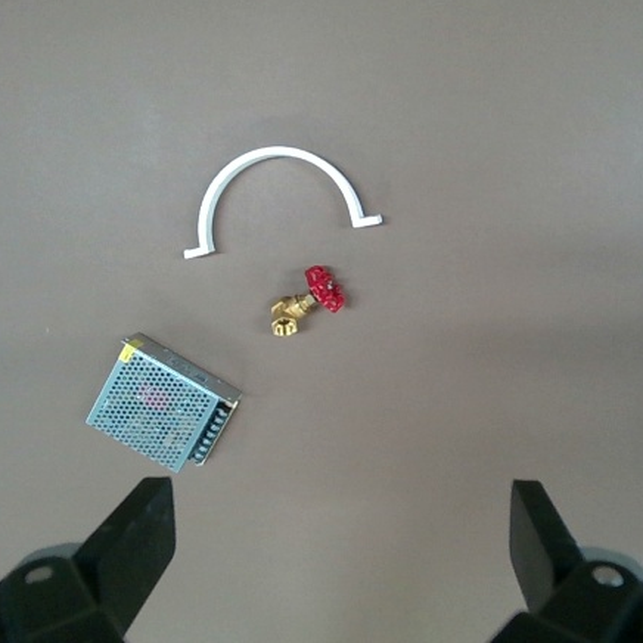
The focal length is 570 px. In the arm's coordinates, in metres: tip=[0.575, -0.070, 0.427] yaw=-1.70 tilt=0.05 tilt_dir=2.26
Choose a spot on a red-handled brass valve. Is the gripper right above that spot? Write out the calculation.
Red-handled brass valve: pixel (325, 292)
Spot straight below the gripper: (382, 303)
Offset right in the image ≈ -0.053 m
Offset up in the image ≈ 0.017 m
Image right, in the arm's axes = (cos(yaw), sin(yaw)) = (cos(-1.70), sin(-1.70)) = (-0.129, -0.992)
Image up, in the arm's axes = (-sin(yaw), cos(yaw)) = (0.992, -0.129)
Move = offset right × image right + offset up × image up = -0.053 × (-0.129, -0.992) + 0.017 × (0.992, -0.129) = (0.024, 0.050) m
New position = tip + move = (0.575, -0.070) + (0.024, 0.050) = (0.599, -0.020) m
Length of the move = √(0.024² + 0.050²) = 0.055 m
Lined up (within 0.02 m)? 0.055 ≥ 0.02, so no
